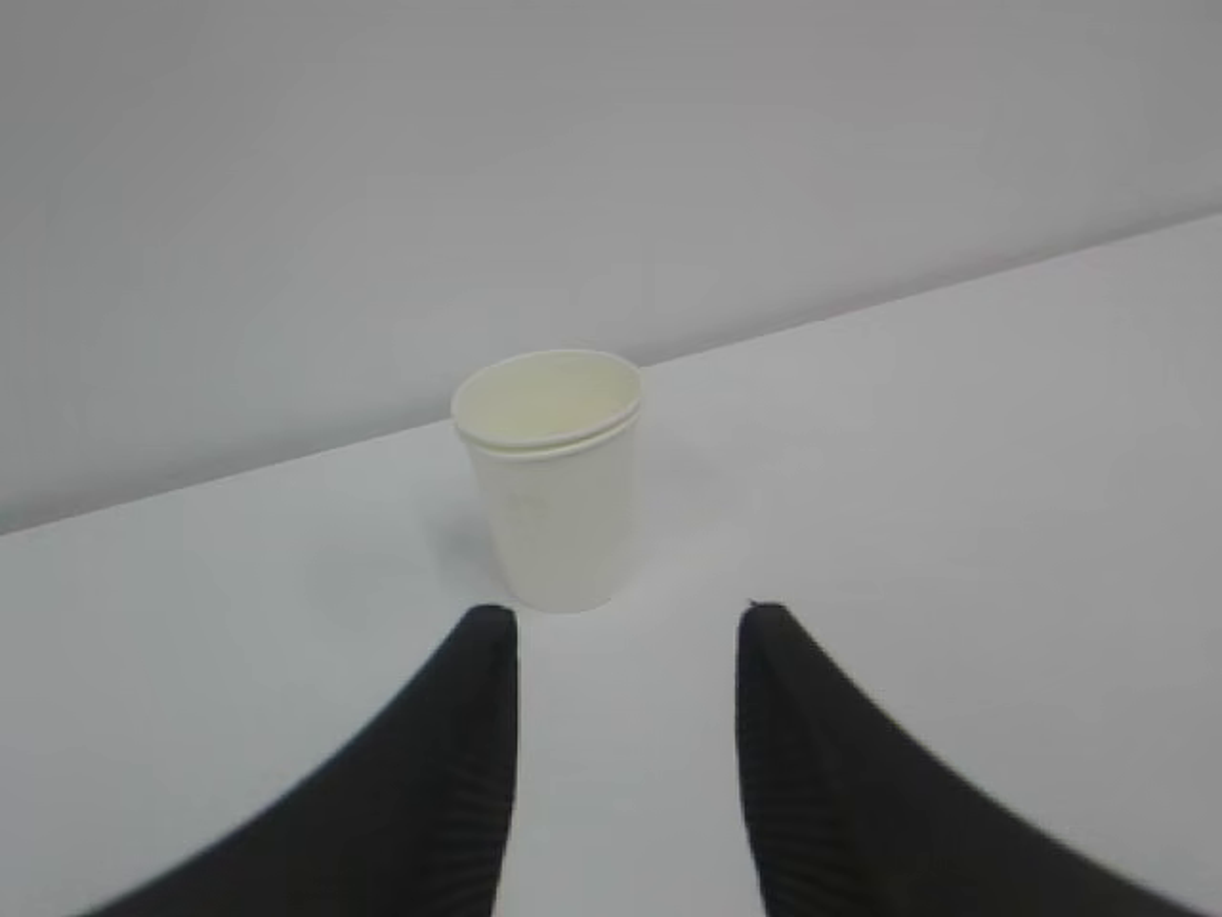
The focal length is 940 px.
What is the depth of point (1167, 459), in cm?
42.8
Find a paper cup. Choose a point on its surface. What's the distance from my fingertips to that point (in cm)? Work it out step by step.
Where the fingertips would meet: pixel (628, 674), depth ≈ 12.0 cm
Paper cup: pixel (552, 478), depth ≈ 33.1 cm
Ahead = object depth - fingertip depth = 33.1 - 12.0 = 21.1 cm
Right of the fingertips ≈ -2.3 cm
Down from the fingertips ≈ -1.4 cm
Total distance = √(ahead² + right² + down²) = √(21.1² + (-2.3)² + (-1.4)²) = 21.3 cm
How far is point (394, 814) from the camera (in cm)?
7.4
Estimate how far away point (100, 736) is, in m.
0.33
